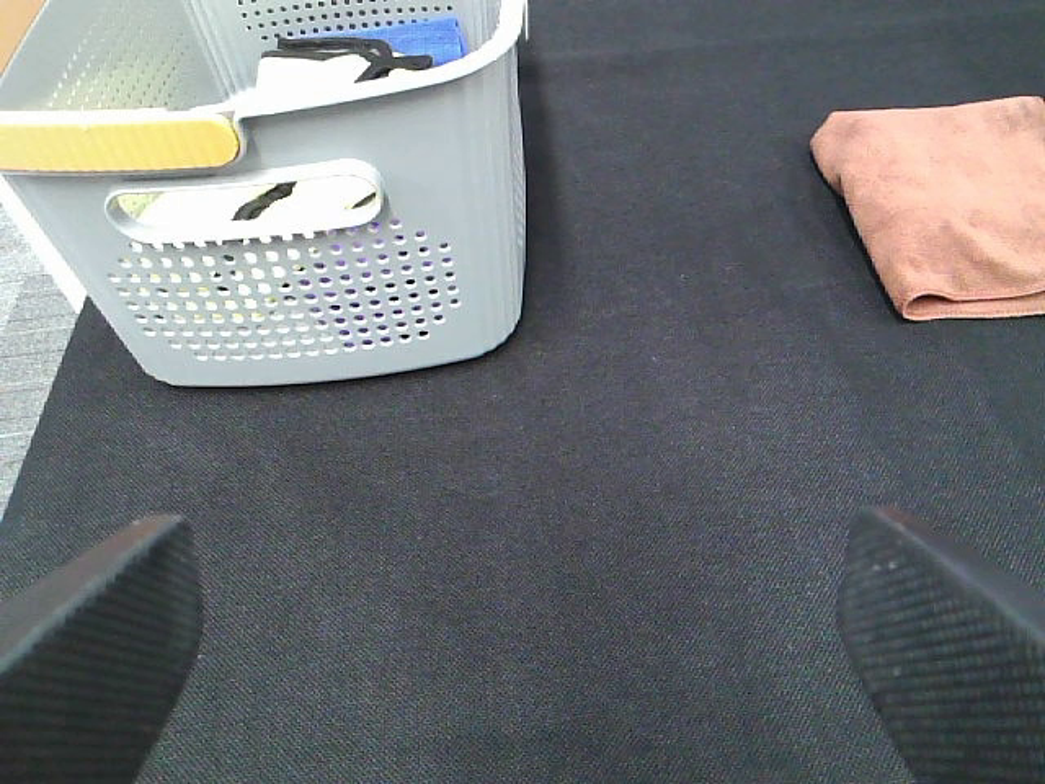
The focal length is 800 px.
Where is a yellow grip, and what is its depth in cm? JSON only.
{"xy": [123, 139], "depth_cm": 32.0}
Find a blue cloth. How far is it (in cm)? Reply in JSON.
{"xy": [407, 36], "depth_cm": 62.6}
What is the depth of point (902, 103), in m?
0.59
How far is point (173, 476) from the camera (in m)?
0.43
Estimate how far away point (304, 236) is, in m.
0.38
